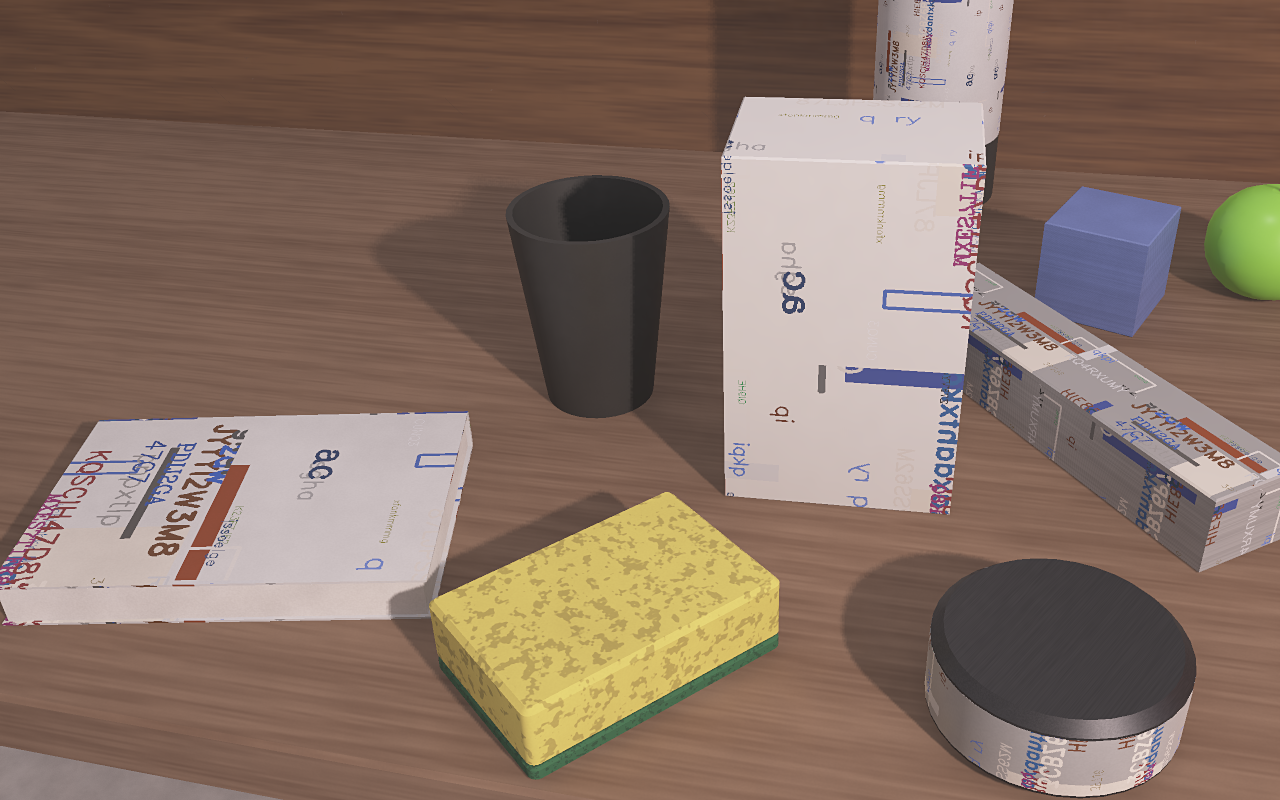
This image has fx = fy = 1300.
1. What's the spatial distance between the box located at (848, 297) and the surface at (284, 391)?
30.1 cm
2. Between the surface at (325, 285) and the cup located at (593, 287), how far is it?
23.7 cm
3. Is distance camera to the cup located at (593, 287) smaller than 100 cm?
yes
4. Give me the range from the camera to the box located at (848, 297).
49.7 cm
